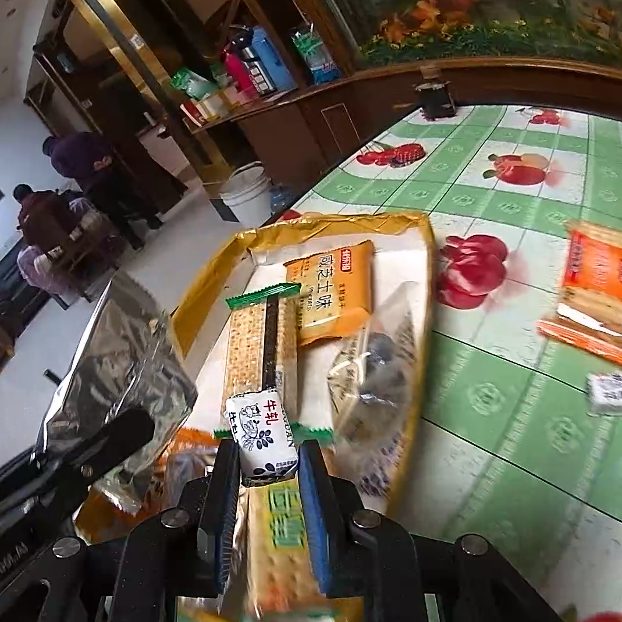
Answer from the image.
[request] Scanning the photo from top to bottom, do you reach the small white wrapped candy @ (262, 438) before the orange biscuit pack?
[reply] no
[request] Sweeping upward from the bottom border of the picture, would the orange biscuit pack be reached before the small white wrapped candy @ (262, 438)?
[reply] no
